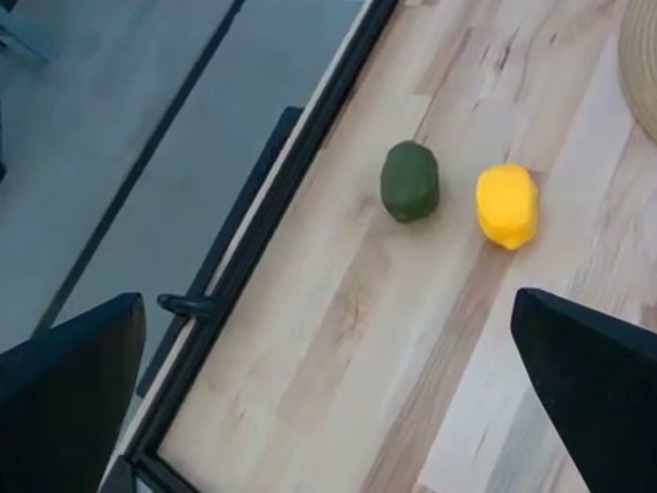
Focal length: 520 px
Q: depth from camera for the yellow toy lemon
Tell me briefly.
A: It's 399 millimetres away.
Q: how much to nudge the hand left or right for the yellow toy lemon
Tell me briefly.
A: Probably 165 millimetres right.
